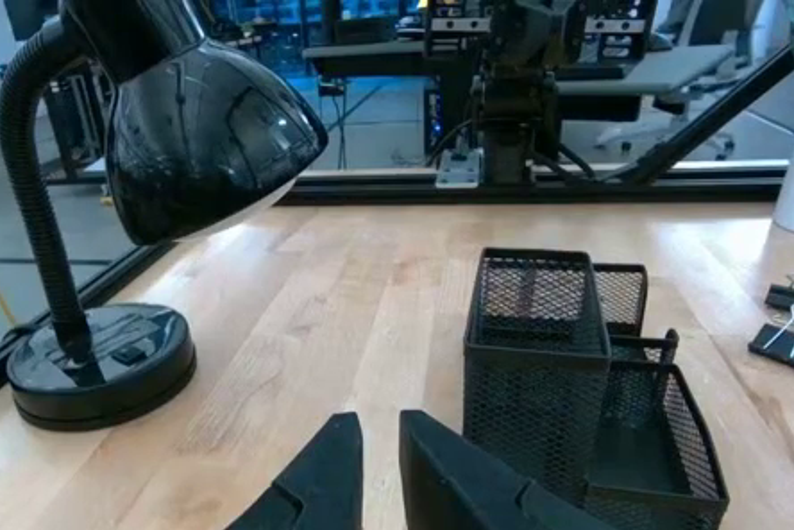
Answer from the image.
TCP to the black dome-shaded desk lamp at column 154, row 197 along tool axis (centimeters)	20.3
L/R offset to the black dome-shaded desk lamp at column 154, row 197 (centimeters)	9.5 to the left
